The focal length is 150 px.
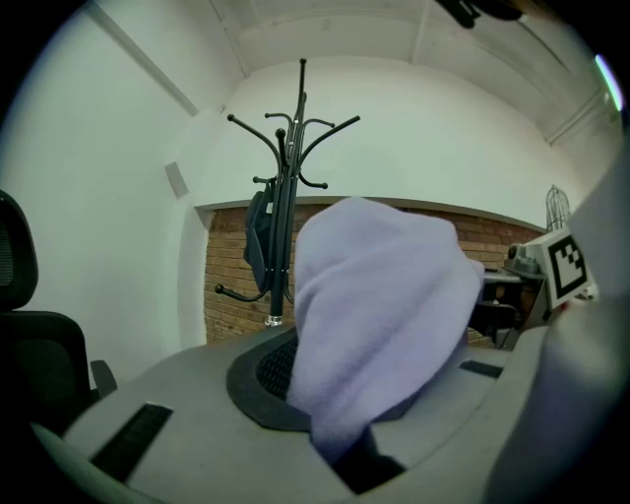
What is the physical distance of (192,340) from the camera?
713 millimetres

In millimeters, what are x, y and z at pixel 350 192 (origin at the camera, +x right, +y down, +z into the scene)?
(148, -256, 616)

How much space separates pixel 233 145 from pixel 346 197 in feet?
2.671

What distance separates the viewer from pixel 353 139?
64.0 centimetres

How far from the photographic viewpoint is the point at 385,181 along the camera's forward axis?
59.3 cm

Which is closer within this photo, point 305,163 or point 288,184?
point 288,184

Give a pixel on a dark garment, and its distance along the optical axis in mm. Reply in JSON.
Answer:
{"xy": [261, 236], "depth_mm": 344}

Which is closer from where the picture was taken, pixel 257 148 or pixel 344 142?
pixel 344 142

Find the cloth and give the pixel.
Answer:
[379,315]

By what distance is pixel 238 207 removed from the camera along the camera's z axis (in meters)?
0.797

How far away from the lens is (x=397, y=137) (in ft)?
1.981

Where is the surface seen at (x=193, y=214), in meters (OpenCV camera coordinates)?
(-0.791, -0.237, 0.778)

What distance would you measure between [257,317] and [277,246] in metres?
0.630

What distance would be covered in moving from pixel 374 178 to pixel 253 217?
544 mm

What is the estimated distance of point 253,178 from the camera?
1.358ft

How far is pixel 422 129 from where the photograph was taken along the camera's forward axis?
23.07 inches

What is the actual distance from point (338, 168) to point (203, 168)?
896 millimetres

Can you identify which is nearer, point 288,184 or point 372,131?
point 288,184

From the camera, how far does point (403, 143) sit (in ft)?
1.954
